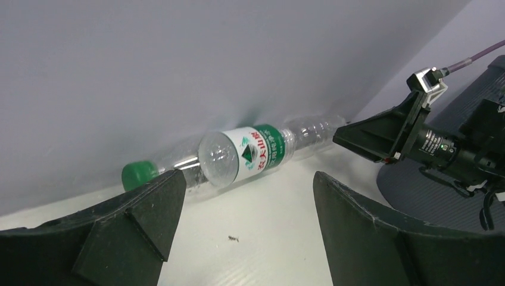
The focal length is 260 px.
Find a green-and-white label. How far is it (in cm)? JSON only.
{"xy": [258, 141], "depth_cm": 30.1}
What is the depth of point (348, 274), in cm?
9.1
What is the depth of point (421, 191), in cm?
49.6
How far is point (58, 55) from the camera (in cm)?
14.0
